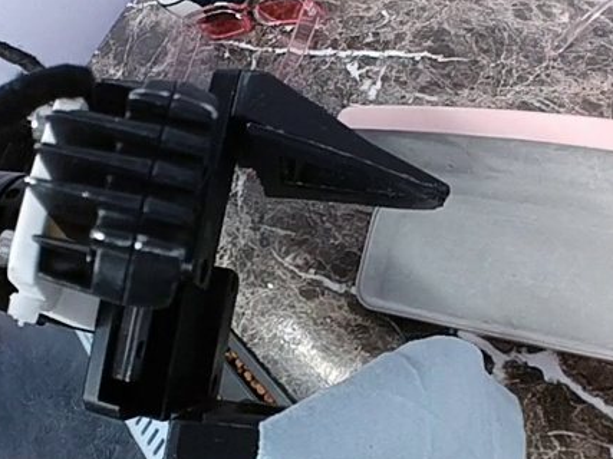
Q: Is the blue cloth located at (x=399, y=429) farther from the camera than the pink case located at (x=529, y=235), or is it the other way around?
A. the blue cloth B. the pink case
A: B
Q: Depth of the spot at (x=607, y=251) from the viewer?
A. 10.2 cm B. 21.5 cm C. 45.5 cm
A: B
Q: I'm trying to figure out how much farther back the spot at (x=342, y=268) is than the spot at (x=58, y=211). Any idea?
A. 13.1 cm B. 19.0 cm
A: B
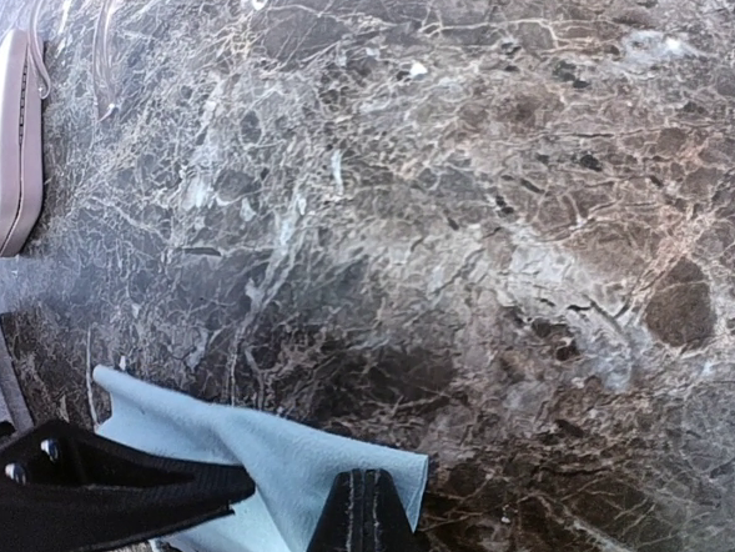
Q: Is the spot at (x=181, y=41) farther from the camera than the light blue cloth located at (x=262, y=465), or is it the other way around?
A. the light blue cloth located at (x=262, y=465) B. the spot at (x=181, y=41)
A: B
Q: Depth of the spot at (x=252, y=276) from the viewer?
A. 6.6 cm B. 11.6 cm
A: B
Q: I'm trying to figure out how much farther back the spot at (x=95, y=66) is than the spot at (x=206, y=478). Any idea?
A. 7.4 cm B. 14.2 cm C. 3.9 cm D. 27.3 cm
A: A
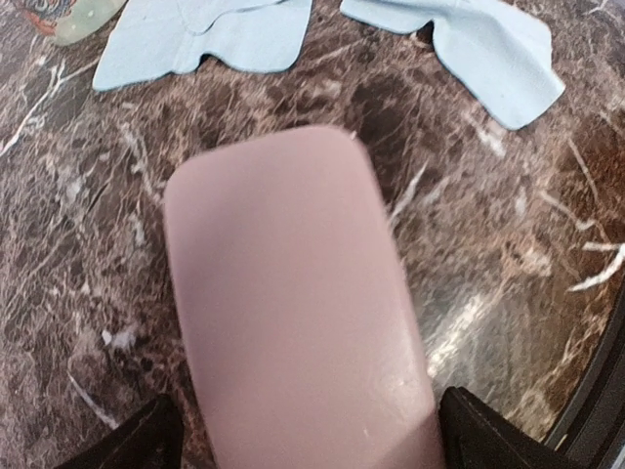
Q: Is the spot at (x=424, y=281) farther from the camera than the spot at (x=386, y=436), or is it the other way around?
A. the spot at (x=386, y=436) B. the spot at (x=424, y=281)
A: B
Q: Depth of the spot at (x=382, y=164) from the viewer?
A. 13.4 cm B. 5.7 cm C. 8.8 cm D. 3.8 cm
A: A
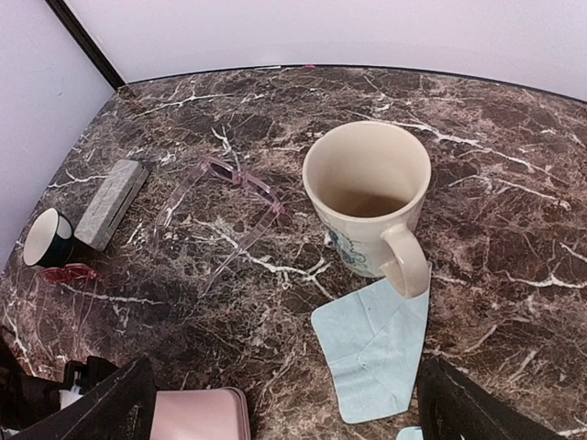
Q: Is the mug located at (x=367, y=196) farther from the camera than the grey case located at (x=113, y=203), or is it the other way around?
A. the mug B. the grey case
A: B
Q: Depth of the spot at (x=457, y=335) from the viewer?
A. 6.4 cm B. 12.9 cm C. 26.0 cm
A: C
